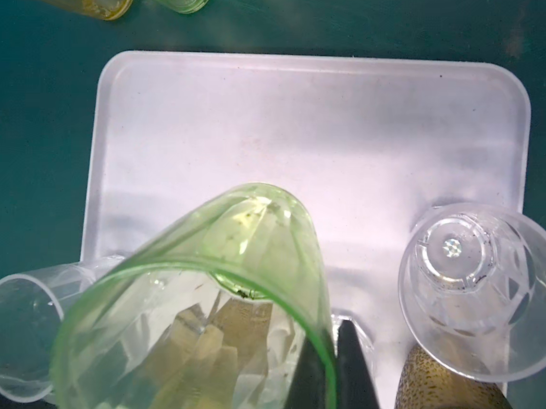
What distance is the point at 536,25 from the camera at, in mm? Tell me briefly. Answer: Roughly 203 millimetres from the viewpoint.
what is distance of the flat pale pink-lilac tray @ 305,116 to the camera
In mm, please. Answer in a sentence. Answer: It's about 272 millimetres away.
Distance of the point at 482,125 from the lens, in mm? Tell me briefly. Answer: Maybe 222 millimetres.
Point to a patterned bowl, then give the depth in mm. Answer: The camera can't see the patterned bowl from here.
